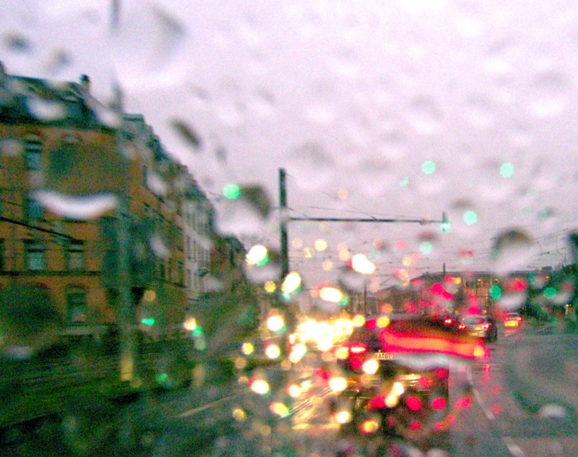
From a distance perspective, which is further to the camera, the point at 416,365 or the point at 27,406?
the point at 27,406

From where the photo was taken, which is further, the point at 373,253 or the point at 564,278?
the point at 564,278

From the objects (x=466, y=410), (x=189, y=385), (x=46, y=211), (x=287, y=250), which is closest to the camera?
(x=466, y=410)

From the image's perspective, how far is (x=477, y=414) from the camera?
23.4 feet

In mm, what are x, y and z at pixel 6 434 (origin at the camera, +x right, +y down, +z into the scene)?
(-3708, 2760, 7493)

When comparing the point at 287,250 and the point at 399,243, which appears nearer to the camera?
the point at 399,243

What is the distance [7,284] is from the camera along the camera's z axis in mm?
38260

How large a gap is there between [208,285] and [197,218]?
999 cm

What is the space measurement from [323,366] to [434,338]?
1725 millimetres

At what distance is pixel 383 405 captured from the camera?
7.27m

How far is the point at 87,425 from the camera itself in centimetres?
808

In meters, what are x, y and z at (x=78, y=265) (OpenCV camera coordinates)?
(-13.92, 2.76, 39.17)

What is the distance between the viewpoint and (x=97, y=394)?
9.72m

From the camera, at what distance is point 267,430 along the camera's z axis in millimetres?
7099

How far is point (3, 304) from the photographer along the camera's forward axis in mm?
38080

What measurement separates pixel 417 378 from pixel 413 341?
55 cm

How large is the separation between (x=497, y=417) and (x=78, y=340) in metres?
36.0

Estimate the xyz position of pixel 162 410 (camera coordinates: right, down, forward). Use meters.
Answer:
(-2.01, 2.96, 8.74)

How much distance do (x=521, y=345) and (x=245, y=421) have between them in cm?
1975

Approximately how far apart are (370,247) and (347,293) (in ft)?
2.52

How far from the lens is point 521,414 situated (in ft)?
23.7

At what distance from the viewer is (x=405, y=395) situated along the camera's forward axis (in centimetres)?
721

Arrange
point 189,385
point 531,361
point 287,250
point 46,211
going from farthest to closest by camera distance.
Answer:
1. point 46,211
2. point 287,250
3. point 531,361
4. point 189,385
